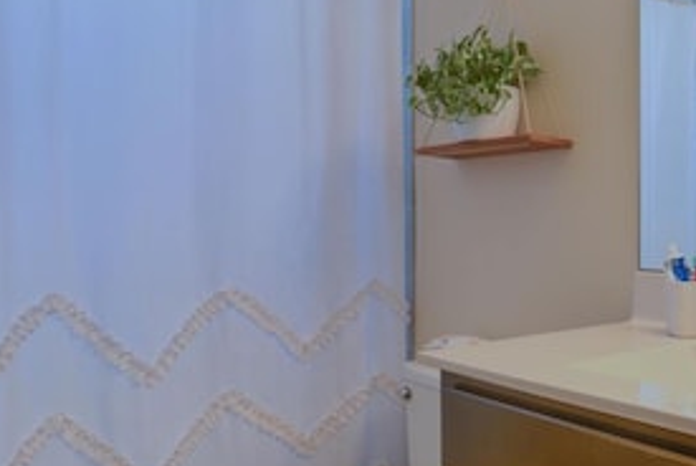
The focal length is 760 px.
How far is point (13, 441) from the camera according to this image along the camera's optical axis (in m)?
1.78

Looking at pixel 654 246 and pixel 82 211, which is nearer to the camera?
pixel 654 246

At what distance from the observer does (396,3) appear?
2.17 metres

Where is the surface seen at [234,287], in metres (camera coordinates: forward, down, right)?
(1.97, 0.13, -0.27)

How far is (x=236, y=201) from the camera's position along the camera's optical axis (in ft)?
6.46

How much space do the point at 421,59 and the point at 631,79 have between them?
0.79m

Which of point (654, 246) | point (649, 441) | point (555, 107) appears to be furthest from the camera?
point (555, 107)

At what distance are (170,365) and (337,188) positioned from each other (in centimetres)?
61

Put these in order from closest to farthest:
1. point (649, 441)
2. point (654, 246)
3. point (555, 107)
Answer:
point (649, 441) → point (654, 246) → point (555, 107)

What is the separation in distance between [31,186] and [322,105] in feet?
2.33

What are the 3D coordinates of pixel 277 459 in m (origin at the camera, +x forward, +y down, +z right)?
(2.03, 0.59, -0.17)

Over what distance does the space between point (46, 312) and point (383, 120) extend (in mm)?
963

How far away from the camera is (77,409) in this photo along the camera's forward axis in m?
1.84

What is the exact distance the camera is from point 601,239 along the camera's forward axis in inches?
61.1

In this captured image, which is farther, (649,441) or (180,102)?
(180,102)

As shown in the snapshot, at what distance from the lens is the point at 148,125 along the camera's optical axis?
1.88m

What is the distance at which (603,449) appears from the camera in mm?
854

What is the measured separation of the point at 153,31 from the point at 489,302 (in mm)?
1033

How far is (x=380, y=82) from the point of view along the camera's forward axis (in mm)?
2149

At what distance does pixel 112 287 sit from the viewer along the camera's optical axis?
186 centimetres

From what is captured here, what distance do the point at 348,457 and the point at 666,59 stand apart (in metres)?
1.34

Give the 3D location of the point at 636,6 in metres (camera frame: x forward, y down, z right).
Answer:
(1.45, -0.46, 0.58)
